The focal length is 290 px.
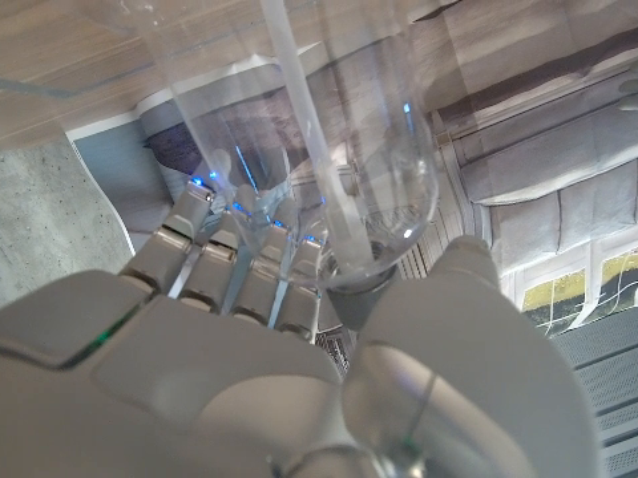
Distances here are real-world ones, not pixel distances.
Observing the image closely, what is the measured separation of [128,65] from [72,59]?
72 millimetres

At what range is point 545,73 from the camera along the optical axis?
649 millimetres

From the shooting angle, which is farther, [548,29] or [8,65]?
[548,29]

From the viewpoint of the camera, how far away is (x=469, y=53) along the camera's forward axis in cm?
63.5

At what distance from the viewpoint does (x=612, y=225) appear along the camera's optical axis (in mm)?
748

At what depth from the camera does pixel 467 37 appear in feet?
2.082

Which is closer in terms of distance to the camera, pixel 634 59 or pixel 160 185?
pixel 160 185

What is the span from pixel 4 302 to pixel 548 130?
101.1 centimetres

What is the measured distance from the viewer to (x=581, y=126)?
0.673m

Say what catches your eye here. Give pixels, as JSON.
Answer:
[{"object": "bottle", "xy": [360, 146]}]

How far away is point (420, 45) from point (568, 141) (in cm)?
35.5

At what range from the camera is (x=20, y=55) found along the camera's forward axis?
7.90 inches

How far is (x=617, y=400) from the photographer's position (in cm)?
139.4

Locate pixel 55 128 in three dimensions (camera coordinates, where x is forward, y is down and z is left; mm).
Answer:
(439, -167, 429)

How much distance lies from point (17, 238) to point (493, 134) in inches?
35.33

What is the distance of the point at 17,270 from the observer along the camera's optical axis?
1.386ft

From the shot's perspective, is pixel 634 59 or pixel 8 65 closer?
pixel 8 65

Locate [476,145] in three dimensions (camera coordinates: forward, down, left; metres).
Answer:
(0.646, -0.176, -0.317)
